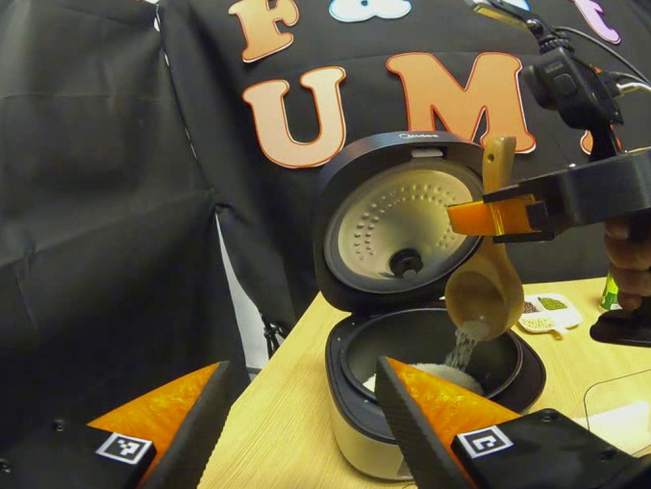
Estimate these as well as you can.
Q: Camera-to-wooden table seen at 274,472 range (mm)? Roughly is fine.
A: 291
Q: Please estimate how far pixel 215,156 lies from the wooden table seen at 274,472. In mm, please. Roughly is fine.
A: 1008
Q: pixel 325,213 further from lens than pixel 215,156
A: no
